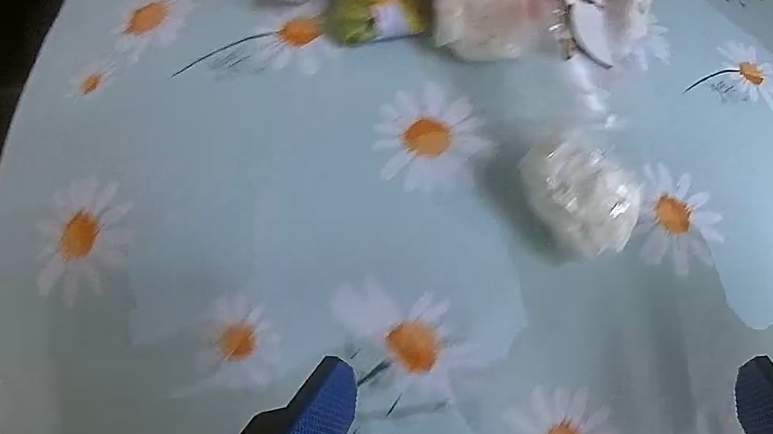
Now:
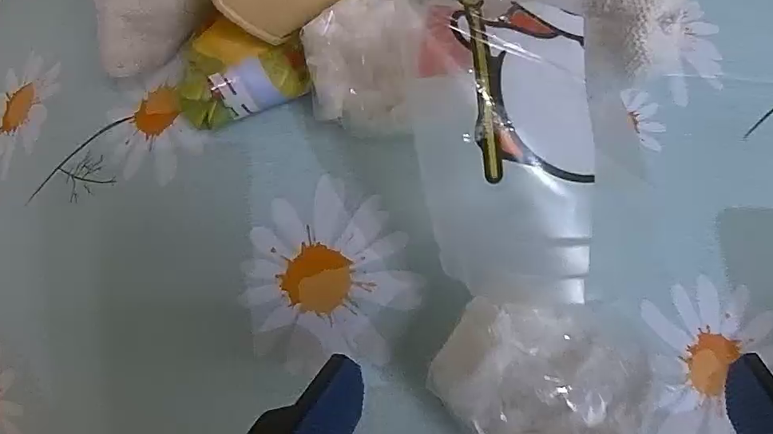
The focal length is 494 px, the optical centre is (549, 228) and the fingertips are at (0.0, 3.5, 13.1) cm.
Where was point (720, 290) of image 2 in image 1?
[672, 173]
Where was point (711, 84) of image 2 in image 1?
[663, 61]
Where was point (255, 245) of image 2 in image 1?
[383, 115]
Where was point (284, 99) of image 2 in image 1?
[405, 33]
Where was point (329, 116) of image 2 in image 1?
[444, 42]
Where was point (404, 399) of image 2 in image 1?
[486, 206]
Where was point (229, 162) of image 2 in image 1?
[363, 66]
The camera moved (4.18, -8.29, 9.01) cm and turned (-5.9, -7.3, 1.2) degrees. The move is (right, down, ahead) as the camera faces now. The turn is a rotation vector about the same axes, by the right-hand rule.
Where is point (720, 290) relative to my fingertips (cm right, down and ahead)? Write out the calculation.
Same point in image 1: (672, 173)
Lens distortion: small
With the camera's turn undone = (672, 173) rotated by (5.9, 7.3, -1.2) degrees = (743, 114)
Disparity in y = 114 − 290 = -176 px
Pixels from centre = 114 − 228 = -114 px
Depth = (focal length × move down − pixels from centre × move ahead) / disparity = (494 × (-8.29) − (-114) × 9.01) / (-176) = (-4095.26 − (-1027.14)) / (-176) = -3068.12 / (-176) = 17.4 cm
Right of the camera ≈ 6.3 cm
Down from the camera ≈ 2.3 cm
From the fingertips = (right, down, depth) − fingertips = (6.3, 2.3, 17.4) − (0.0, 3.5, 13.1) = (6.3, -1.2, 4.3) cm
Would the fingertips close on that exact spot? no
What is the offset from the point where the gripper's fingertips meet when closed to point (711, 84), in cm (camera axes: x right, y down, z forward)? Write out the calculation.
Same point in image 1: (663, 61)
Lens distortion: too large to triangulate
Depth by eye ≈ 19.2 cm
Right of the camera ≈ 6.8 cm
Down from the camera ≈ -6.0 cm
From the fingertips = (right, down, depth) − fingertips = (6.8, -6.0, 19.2) − (0.0, 3.5, 13.1) = (6.8, -9.5, 6.1) cm
Would the fingertips close on that exact spot? no
